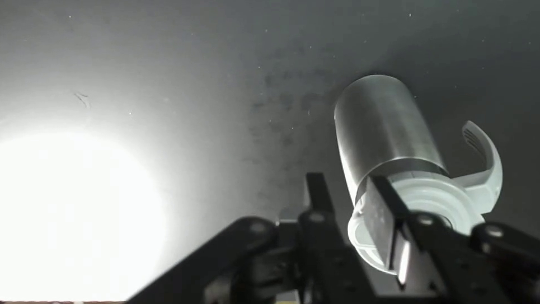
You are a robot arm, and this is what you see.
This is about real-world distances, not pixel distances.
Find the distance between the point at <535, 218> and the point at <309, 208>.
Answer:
approximately 544 millimetres
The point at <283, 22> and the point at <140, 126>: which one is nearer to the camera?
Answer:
the point at <283, 22>
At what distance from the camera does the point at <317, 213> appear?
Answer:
approximately 129 millimetres
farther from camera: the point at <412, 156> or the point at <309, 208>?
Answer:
the point at <412, 156>
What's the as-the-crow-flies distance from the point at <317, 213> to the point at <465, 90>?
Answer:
approximately 425 millimetres
